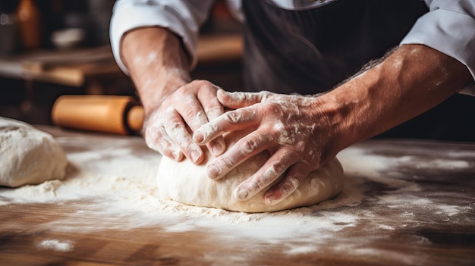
- Say how far the dough seen at (222,189) is from the rolling pin seen at (99,114). Measure in metres. Answer in JSON.
- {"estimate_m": 0.48}
- Quick check: the rolling pin seen at (99,114) wider than 0.04 meters? Answer in JSON.
- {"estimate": true}
- the dough seen at (222,189) or the rolling pin seen at (99,114) nearer to camera
Answer in JSON.
- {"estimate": "dough"}
